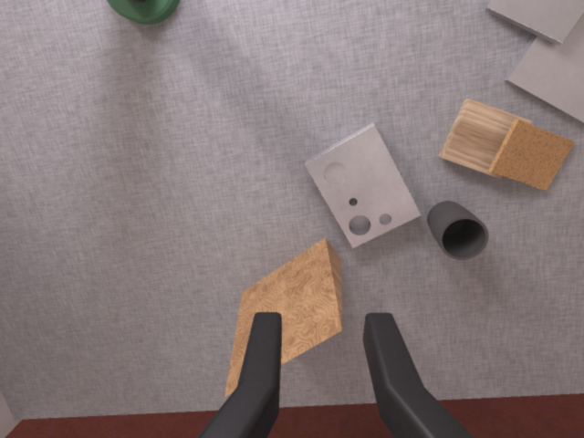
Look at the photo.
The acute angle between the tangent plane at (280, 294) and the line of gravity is 12 degrees.
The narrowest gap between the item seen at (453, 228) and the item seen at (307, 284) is 11.6 cm.
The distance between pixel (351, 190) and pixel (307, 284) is 12.2 cm.
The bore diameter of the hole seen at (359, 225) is 2.6 cm.
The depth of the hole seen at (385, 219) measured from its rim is 0.9 cm.
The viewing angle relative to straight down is 19 degrees.
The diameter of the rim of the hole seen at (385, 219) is 1.4 cm.
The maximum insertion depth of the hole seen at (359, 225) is 2.2 cm.
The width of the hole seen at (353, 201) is 1.0 cm.
